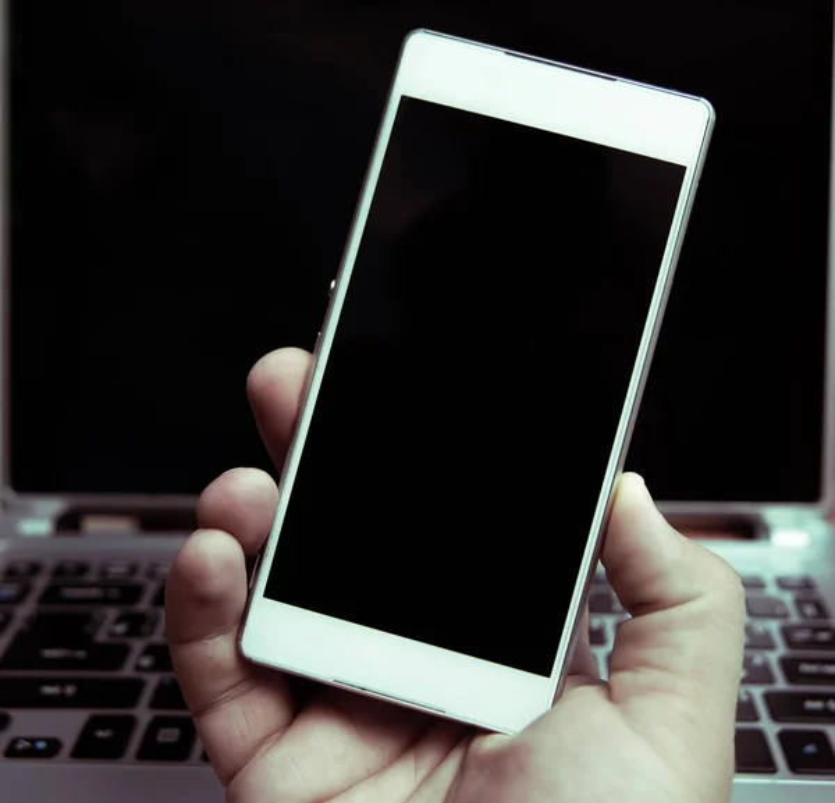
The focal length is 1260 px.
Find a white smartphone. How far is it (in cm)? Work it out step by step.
Location: (473, 382)
Endpoints: (390, 699), (562, 64)
Apparent size = √((562 - 390)² + (699 - 64)²) = 658 px
True size ≈ 15.2 cm
Depth = focal length × true size / apparent size = 1260 × 15.2 / 658 = 29.1 cm
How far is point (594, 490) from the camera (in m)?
0.287
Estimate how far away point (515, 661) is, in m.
0.284
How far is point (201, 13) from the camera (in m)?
0.384
